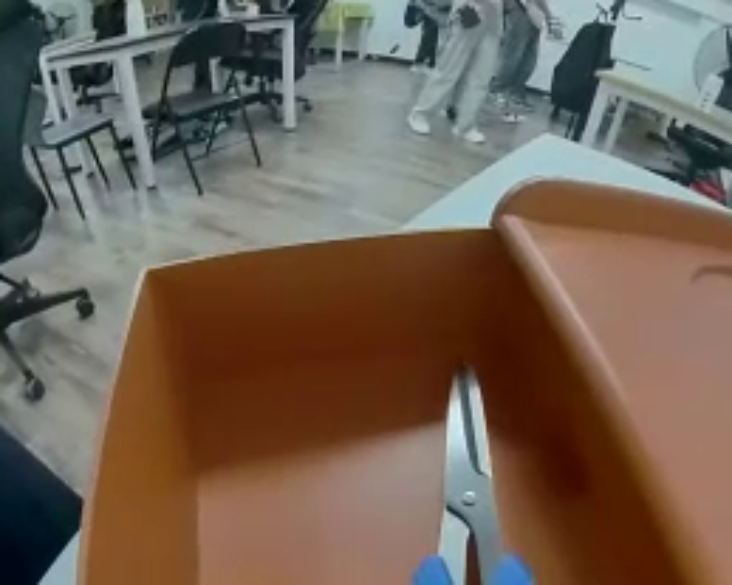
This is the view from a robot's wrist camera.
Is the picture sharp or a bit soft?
It is a bit soft, with fine details looking blurry.
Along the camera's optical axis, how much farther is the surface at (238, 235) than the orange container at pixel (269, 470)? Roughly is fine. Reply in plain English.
The surface at (238, 235) sits 182 cm further back.
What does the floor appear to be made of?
It looks like wood or wood-effect planks.
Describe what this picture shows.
A pair of scissors is over an open orange-brown box on a table, with chairs, desks and people standing in the room behind.
